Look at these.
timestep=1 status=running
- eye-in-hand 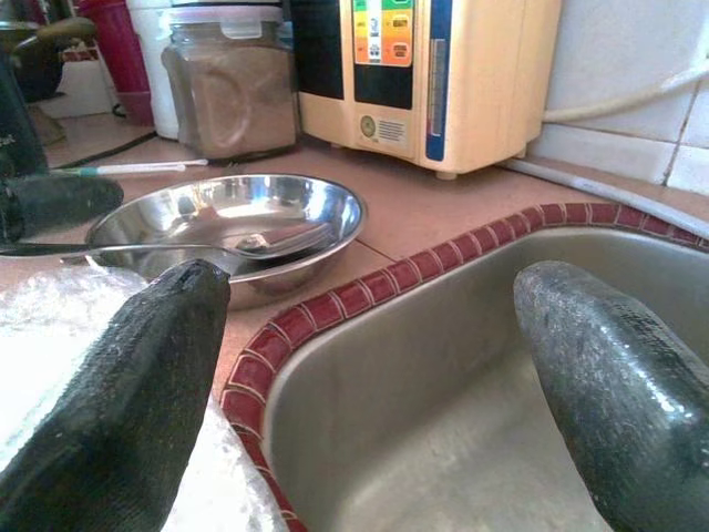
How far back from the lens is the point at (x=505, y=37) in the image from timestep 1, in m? ~0.335 m
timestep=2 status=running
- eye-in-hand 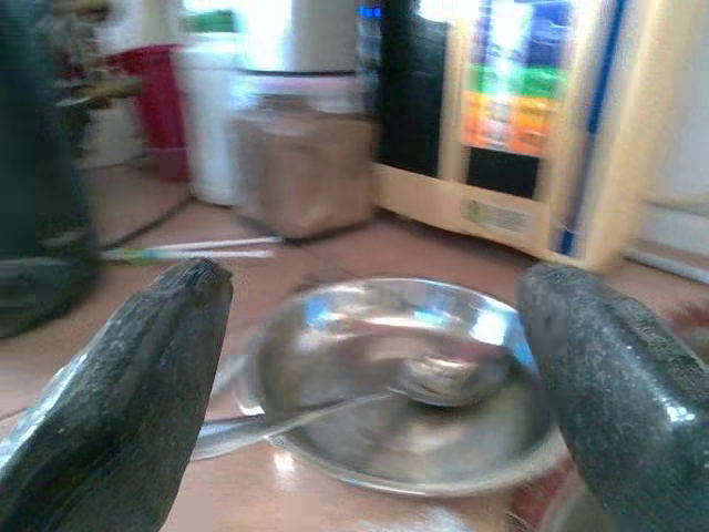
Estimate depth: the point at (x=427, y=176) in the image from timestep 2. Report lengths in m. ~0.401 m
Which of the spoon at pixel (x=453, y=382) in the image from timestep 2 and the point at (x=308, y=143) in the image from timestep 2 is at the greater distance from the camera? The point at (x=308, y=143) in the image from timestep 2
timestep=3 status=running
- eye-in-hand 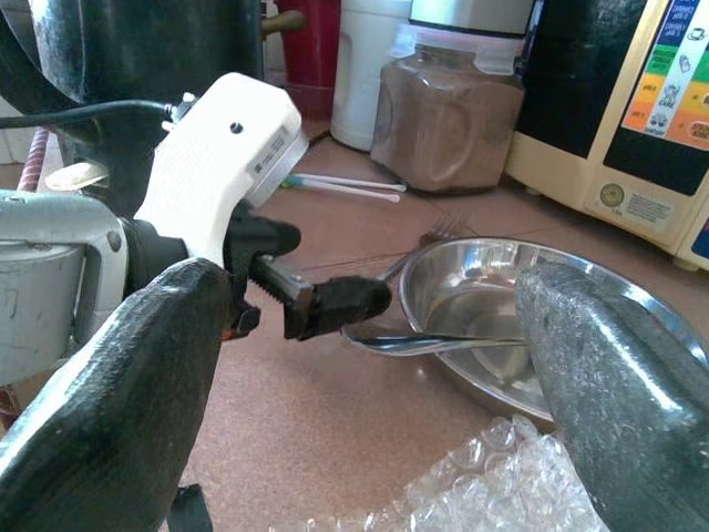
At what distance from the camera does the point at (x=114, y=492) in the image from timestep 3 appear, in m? ~0.056 m
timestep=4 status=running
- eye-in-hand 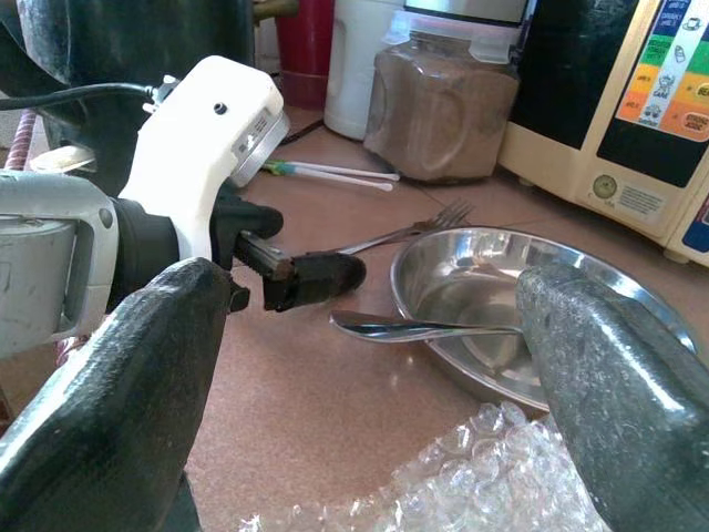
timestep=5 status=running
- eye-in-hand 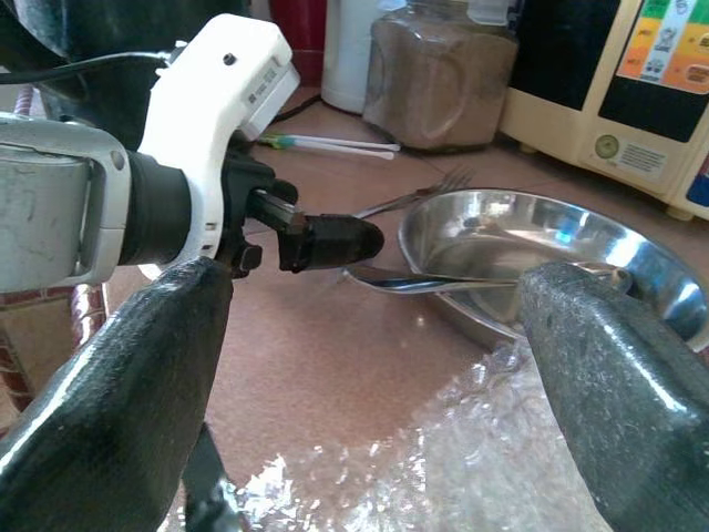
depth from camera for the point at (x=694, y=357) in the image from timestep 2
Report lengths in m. ~0.062 m
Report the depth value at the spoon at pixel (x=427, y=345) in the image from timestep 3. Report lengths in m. ~0.206 m
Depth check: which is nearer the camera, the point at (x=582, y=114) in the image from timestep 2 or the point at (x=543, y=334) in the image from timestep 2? The point at (x=543, y=334) in the image from timestep 2
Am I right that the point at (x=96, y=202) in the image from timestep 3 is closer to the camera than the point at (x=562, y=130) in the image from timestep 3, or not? Yes
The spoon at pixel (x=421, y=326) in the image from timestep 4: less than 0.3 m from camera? Yes
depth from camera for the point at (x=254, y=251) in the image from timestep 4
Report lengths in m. ~0.213 m
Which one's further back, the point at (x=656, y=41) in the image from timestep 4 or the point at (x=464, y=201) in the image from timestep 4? The point at (x=464, y=201) in the image from timestep 4
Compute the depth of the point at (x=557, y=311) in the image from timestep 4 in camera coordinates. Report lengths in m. ~0.082 m
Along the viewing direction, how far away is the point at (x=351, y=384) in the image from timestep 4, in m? ~0.215 m
